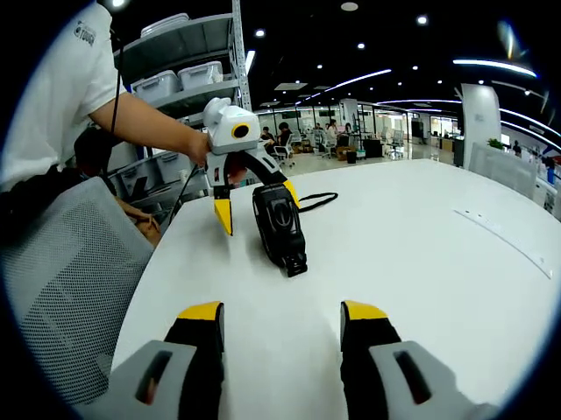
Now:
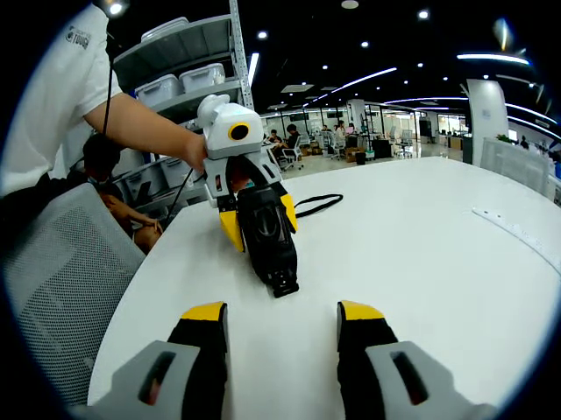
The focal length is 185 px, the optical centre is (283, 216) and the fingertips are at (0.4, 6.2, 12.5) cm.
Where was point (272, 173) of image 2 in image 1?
[272, 164]
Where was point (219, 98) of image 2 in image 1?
[223, 100]
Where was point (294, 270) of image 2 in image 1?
[303, 254]
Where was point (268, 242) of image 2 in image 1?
[282, 231]
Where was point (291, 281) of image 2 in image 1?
[301, 263]
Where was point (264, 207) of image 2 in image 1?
[280, 202]
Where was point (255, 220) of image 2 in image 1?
[273, 213]
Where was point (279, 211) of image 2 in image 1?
[292, 206]
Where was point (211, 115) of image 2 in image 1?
[216, 115]
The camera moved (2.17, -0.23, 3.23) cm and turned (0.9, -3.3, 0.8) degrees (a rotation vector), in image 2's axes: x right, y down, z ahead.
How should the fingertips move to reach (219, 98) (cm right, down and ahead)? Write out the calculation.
Match in image 1: (223, 100)
Lens distortion: too large to triangulate
Depth by eye ≈ 19.1 cm
Right of the camera ≈ -8.2 cm
Down from the camera ≈ -15.1 cm
Offset = (right, down, depth) - fingertips = (-8.2, -15.1, 19.1) - (0.4, 6.2, 12.5) = (-8.6, -21.3, 6.6) cm
If I closed now, would that point be between the fingertips? no
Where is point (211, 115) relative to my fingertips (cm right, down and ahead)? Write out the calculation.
Match in image 1: (216, 115)
Lens distortion: too large to triangulate
Depth by eye ≈ 19.1 cm
Right of the camera ≈ -8.9 cm
Down from the camera ≈ -12.5 cm
Offset = (right, down, depth) - fingertips = (-8.9, -12.5, 19.1) - (0.4, 6.2, 12.5) = (-9.3, -18.7, 6.6) cm
If I closed now, would that point be between the fingertips? no
